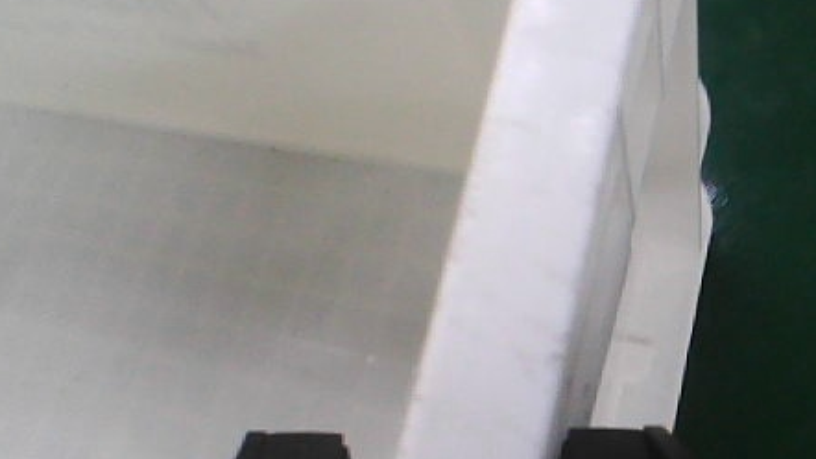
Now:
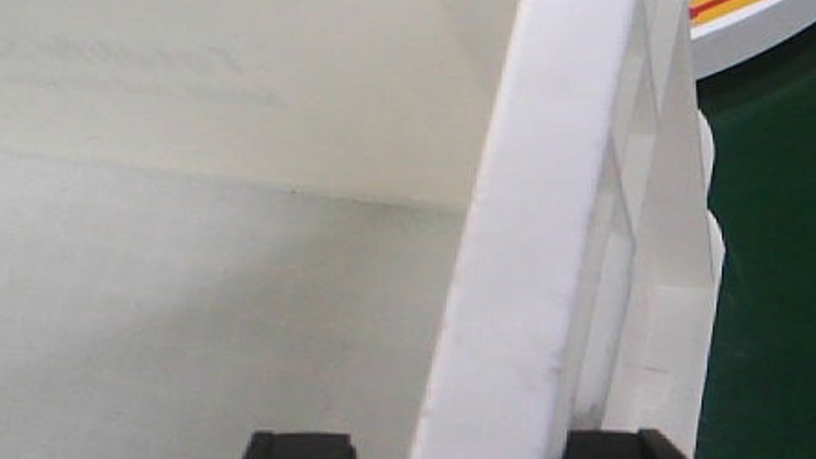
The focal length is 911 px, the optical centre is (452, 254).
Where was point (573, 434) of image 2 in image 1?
on the gripper
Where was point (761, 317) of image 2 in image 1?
[789, 71]
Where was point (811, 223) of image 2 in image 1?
out of view
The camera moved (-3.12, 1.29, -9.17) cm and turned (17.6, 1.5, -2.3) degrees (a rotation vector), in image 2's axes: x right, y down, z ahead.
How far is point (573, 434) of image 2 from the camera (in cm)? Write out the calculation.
In image 1: it moves with the camera, so can't triangulate
Depth by eye: about 10.7 cm
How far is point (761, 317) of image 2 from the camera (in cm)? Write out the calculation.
In image 1: (789, 71)
Lens distortion: small
Corrected for the turn = (789, 71) rotated by (-17.6, -1.5, 2.3) degrees = (760, 367)
Parallax in y = 367 - 317 = 50 px
Pixels from centre = 367 - 254 = 113 px
Depth = (focal length * move down - pixels from centre * move ahead) / parallax = (911 * 1.29 - 113 * (-9.17)) / 50 = (1175.19 - (-1036.21)) / 50 = 2211.4 / 50 = 44.2 cm
